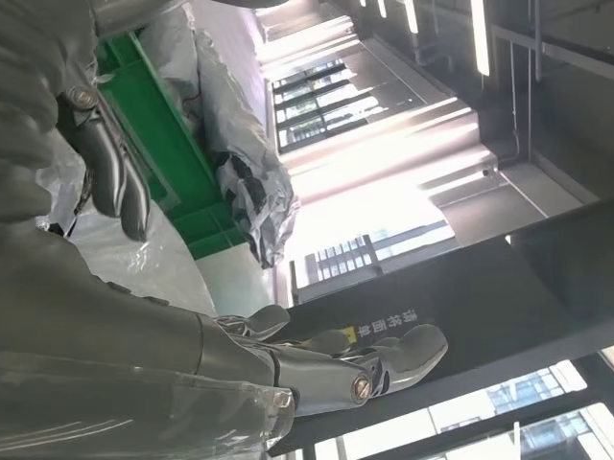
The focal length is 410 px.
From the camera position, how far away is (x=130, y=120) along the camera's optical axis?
55.5cm

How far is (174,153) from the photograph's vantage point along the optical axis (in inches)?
23.05

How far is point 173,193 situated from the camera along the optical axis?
0.614 metres

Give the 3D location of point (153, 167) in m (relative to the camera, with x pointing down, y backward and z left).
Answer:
(-0.088, -0.592, 0.213)

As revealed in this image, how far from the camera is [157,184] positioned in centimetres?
60.6

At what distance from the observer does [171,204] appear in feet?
2.037

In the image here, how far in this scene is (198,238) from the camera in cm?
63.8

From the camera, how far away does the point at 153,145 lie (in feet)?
1.892

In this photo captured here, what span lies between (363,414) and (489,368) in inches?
4.64

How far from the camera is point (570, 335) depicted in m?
0.337

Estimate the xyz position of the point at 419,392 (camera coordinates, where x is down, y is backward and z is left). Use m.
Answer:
(0.142, -0.353, -0.099)

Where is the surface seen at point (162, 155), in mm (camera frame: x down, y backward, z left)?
(-103, -585, 198)

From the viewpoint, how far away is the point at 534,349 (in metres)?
0.340
